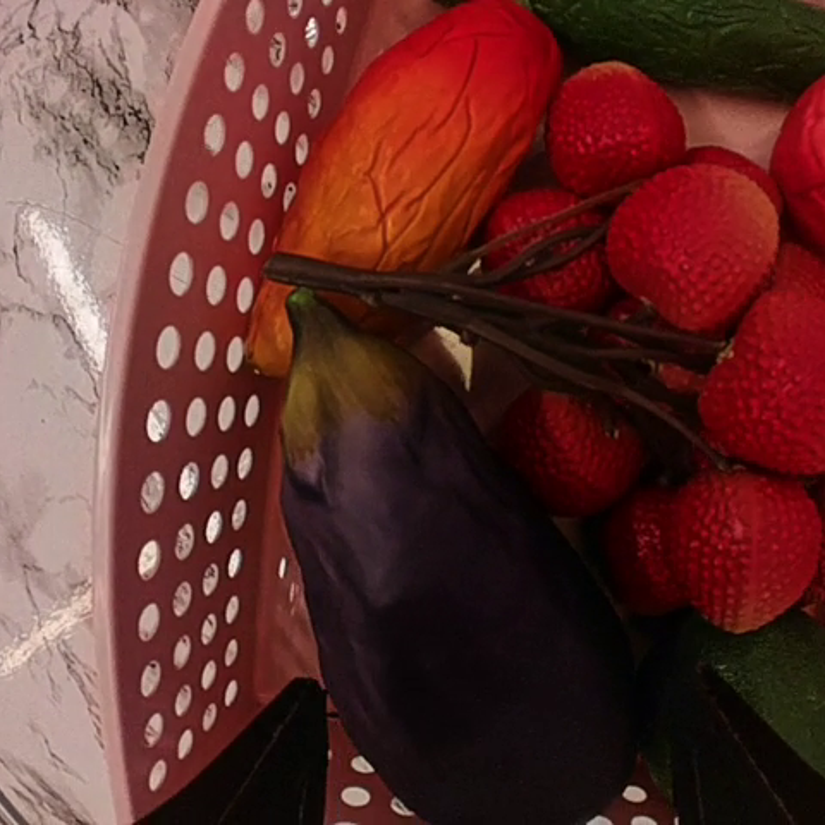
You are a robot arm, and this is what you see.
Question: For the longest reach from an image edge to the green cucumber, should the arm enter from the left or right edge?
A. right
B. left
Answer: B. left

Question: To tow the green cucumber toward the nearer side edge of the picture, do you pull it left?
A. no
B. yes
Answer: A. no

